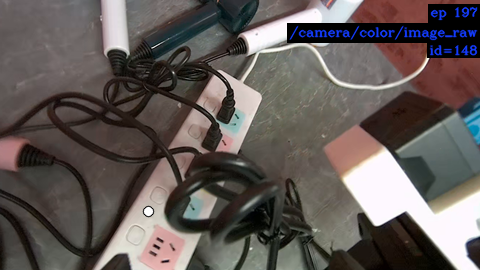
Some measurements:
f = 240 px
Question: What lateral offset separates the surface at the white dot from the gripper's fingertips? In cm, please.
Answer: 9 centimetres to the left.

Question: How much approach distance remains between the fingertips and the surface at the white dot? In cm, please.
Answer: 13 centimetres.

